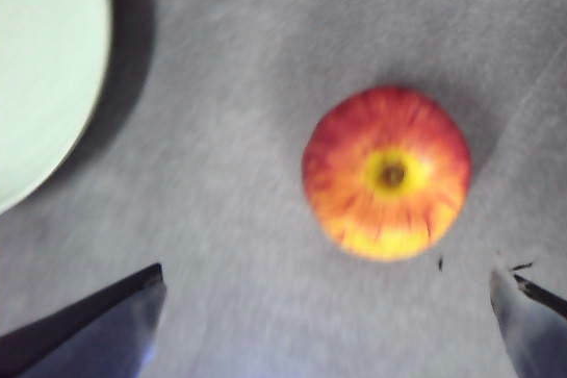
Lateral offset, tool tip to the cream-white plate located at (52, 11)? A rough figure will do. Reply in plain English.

Laterally, the cream-white plate lies away from the gripper tips by 156 mm left.

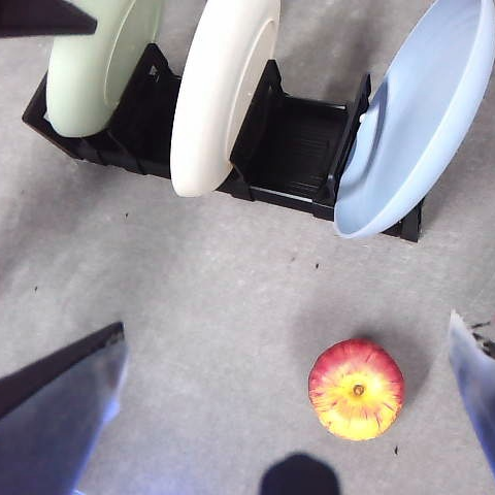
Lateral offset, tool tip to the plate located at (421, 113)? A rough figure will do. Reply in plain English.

Laterally, the plate located at (421, 113) lies away from the gripper tips by 96 mm right.

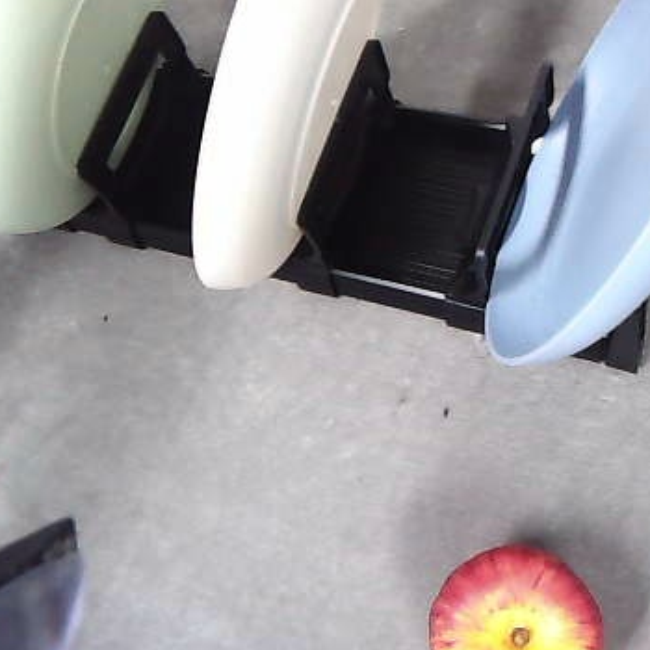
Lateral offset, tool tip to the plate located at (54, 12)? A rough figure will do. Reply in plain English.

Laterally, the plate located at (54, 12) lies away from the gripper tips by 141 mm left.

